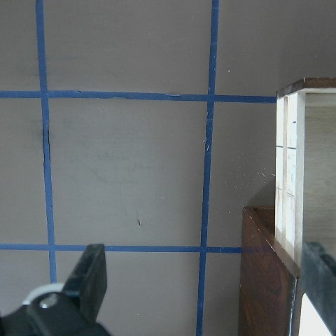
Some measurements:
The camera sees pixel (38, 50) at a depth of 46 centimeters.
Seen from the camera, of pixel (153, 271) and the dark brown cabinet at (265, 280) the further one is pixel (153, 271).
From the lens, pixel (257, 79) is about 47 centimeters away.
Pixel (147, 102) is at a depth of 47 centimeters.
The image puts pixel (13, 314) at a depth of 10 centimeters.
From the viewpoint of this photo, pixel (115, 193) is 50 centimeters away.
From where the picture was taken, pixel (313, 297) is about 13 centimeters away.
